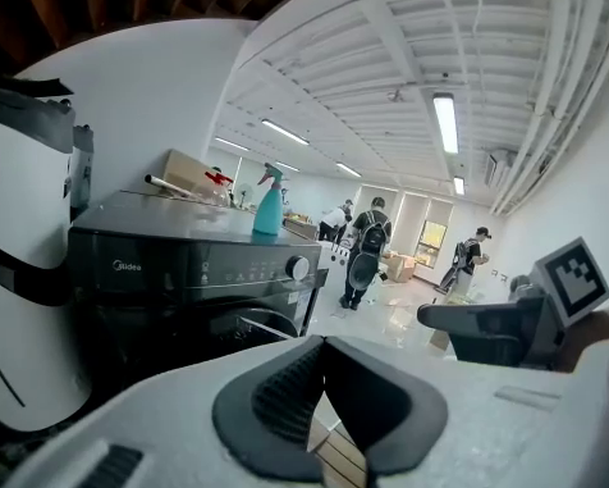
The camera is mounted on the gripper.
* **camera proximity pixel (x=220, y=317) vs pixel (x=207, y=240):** pixel (x=207, y=240)
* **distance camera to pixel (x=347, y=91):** 221.3cm
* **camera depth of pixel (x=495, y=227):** 355.4cm
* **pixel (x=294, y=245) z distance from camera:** 50.7cm
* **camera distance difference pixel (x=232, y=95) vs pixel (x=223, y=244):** 265.9cm
